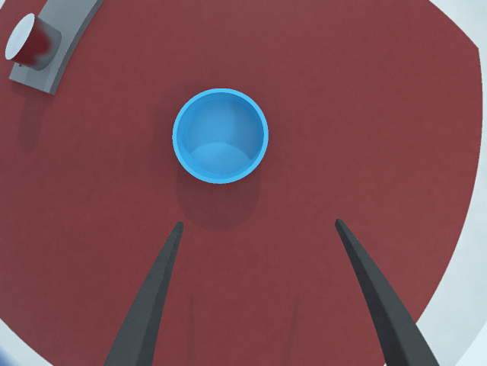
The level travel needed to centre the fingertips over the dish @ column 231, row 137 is 0.06 m.
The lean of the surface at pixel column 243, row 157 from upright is 90 degrees.
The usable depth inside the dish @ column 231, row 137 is 0.02 m.
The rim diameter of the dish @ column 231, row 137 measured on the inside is 0.05 m.
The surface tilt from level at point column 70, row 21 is 0 degrees.
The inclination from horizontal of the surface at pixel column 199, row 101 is 84 degrees.
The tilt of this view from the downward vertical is 6 degrees.
